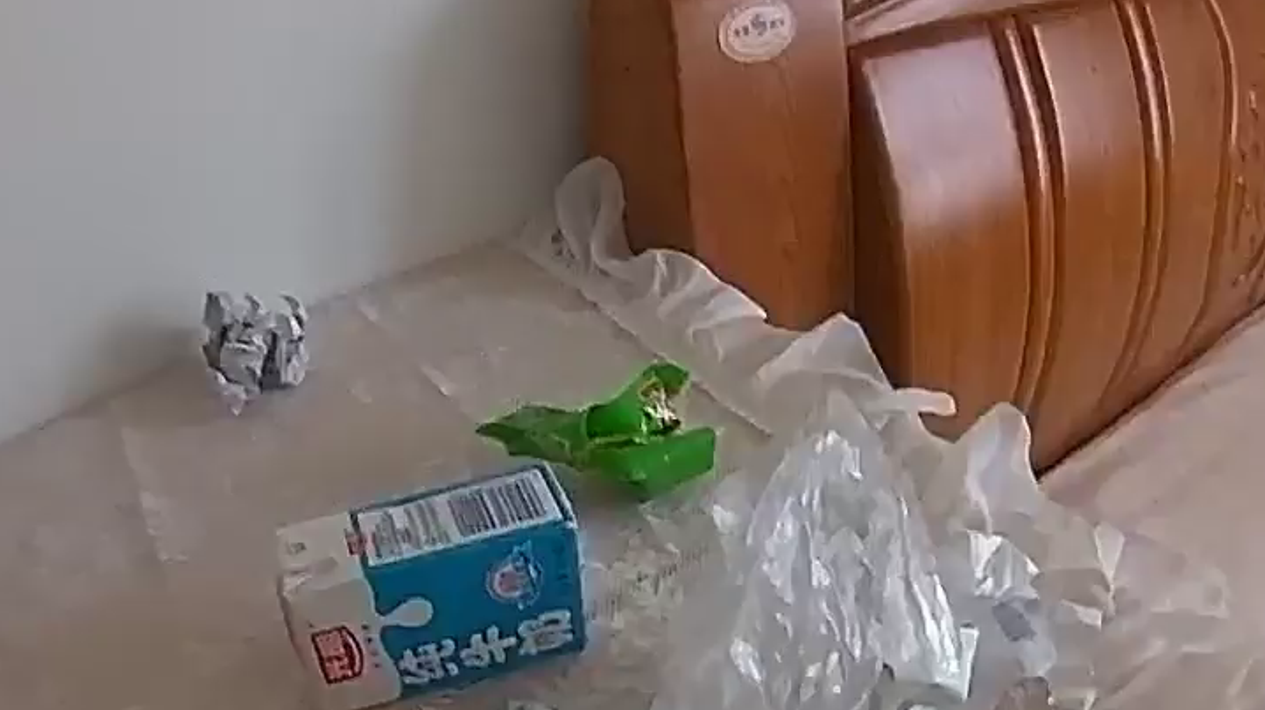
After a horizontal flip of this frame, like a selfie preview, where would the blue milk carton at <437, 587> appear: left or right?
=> Right
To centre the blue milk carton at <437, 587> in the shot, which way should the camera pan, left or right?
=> Left
